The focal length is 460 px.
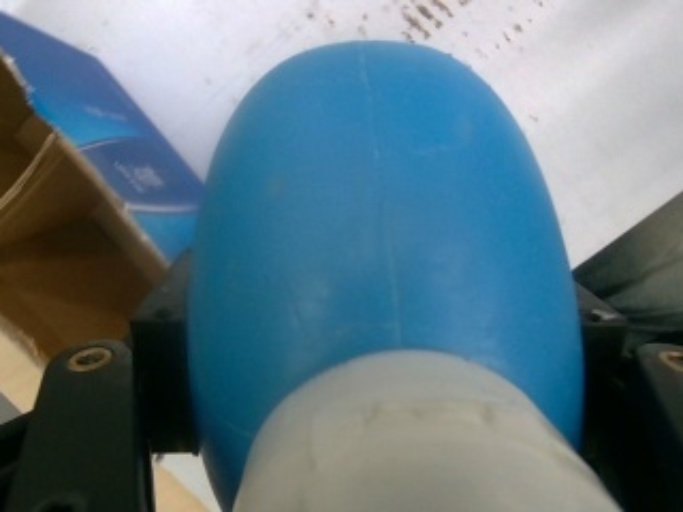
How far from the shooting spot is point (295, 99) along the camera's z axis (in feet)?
0.259

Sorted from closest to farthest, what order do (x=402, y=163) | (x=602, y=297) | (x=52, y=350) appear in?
(x=402, y=163) → (x=52, y=350) → (x=602, y=297)

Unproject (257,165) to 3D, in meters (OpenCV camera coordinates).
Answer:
(-0.014, -0.015, 0.075)

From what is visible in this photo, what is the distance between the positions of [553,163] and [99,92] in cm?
34.4

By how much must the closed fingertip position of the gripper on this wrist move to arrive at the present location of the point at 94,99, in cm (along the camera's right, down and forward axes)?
(-16.1, -10.8, 17.2)

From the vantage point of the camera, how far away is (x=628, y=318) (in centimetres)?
54.9

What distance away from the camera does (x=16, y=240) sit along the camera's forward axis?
27.6 cm

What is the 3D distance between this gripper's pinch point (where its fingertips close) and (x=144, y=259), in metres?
0.323

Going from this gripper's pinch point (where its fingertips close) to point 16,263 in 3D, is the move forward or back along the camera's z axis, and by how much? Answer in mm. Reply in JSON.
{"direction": "forward", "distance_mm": 153}

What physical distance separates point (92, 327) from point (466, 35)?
34.1cm

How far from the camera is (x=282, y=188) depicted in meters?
0.072

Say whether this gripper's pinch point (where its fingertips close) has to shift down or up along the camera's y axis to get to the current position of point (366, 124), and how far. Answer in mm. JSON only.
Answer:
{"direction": "up", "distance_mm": 28}

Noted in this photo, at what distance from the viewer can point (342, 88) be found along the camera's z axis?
7.9cm

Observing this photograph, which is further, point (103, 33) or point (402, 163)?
point (103, 33)

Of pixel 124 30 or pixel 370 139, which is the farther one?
pixel 124 30

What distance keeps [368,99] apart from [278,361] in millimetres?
45

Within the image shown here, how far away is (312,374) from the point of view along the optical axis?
0.065 metres

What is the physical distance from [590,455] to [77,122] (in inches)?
10.40

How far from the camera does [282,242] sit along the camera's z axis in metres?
0.070

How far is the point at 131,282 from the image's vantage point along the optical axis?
361mm

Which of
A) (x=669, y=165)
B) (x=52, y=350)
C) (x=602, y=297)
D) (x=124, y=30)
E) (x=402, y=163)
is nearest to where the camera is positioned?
(x=402, y=163)

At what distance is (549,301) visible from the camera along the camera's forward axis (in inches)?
2.94

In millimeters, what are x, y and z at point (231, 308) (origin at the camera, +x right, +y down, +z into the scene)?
(-17, 8, 71)

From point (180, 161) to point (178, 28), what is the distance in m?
0.103

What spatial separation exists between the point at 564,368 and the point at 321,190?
1.84 inches

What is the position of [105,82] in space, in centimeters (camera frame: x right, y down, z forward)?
(-17.5, -12.9, 33.0)

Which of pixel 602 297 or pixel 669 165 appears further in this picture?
pixel 602 297
